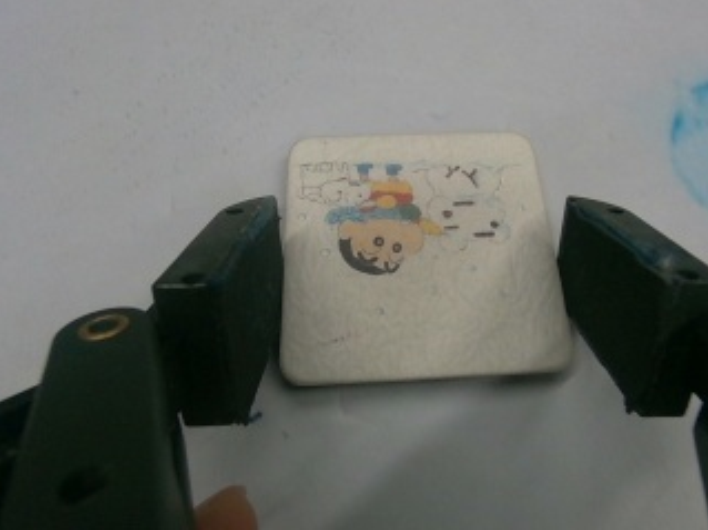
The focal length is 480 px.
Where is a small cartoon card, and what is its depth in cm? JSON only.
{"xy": [422, 289], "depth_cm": 10.0}
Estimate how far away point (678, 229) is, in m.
0.114
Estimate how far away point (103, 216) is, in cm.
11.2
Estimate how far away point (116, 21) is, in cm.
13.7
